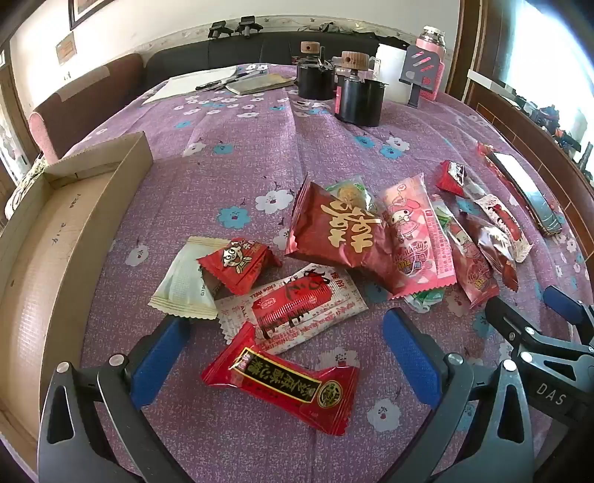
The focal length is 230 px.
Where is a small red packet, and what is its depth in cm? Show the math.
Location: (237, 264)
Opposite edges: (218, 280), (259, 242)
Apparent size = √((259 − 218)² + (280 − 242)²) = 56 px
Actual size ≈ 3.0 cm
Distance from the camera = focal length × actual size ÷ apparent size = 230 × 3.0 ÷ 56 = 12.3 cm
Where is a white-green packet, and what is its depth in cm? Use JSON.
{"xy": [185, 286], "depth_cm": 10.2}
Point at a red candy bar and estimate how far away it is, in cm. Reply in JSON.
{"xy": [281, 386], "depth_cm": 7.7}
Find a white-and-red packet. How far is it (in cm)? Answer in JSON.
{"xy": [297, 308], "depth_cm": 10.6}
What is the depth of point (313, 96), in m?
0.299
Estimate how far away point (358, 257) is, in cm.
10.8
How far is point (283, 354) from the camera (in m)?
0.101
